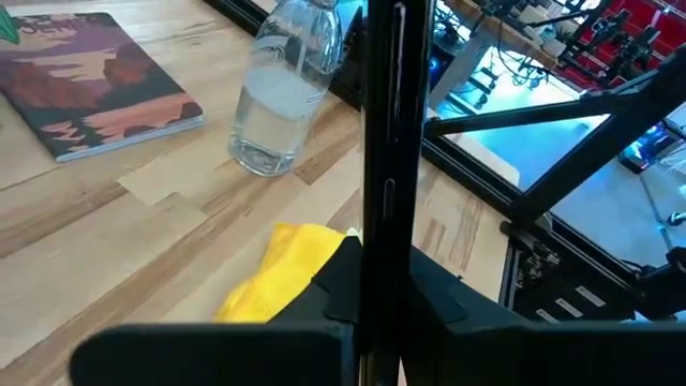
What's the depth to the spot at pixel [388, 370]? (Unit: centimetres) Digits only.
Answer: 8.6
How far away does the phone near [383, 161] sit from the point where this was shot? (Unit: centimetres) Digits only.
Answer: 6.9
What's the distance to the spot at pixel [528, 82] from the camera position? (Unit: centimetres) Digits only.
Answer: 295.5
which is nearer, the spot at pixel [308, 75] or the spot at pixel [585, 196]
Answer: spot at pixel [308, 75]
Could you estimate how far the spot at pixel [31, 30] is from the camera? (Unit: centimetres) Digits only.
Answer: 40.0
